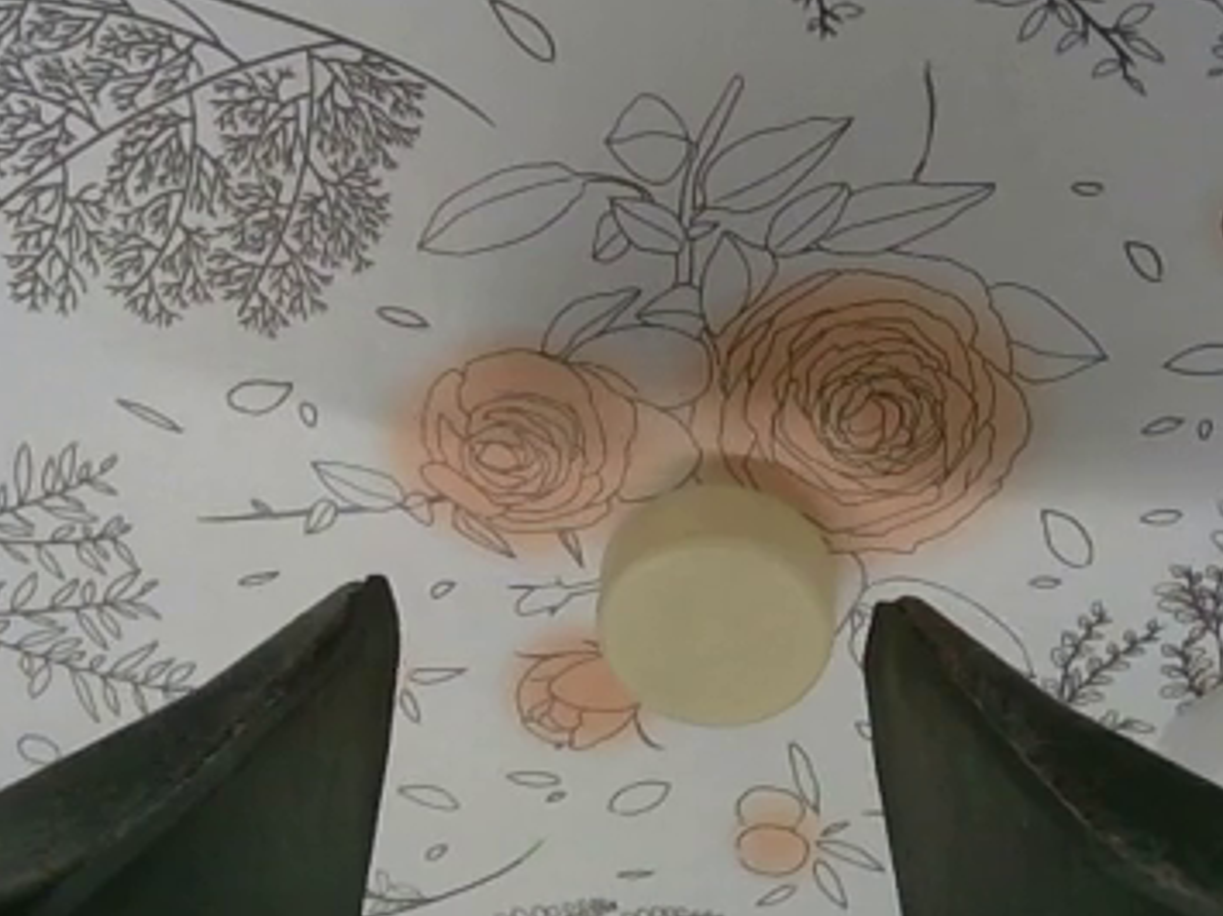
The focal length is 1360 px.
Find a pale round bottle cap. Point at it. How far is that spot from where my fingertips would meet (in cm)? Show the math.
Where the fingertips would meet: pixel (628, 617), depth: about 14.9 cm
Pale round bottle cap: pixel (718, 583), depth: about 16.3 cm
Ahead = object depth - fingertip depth = 16.3 - 14.9 = 1.4 cm
Right of the fingertips: about 1.1 cm
Down from the fingertips: about -0.2 cm
Straight-line distance = sqrt(ahead^2 + right^2 + down^2) = sqrt(1.4^2 + 1.1^2 + (-0.2)^2) = 1.8 cm
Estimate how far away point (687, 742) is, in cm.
18.9
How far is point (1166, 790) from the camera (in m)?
0.089
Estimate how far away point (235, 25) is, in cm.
14.6
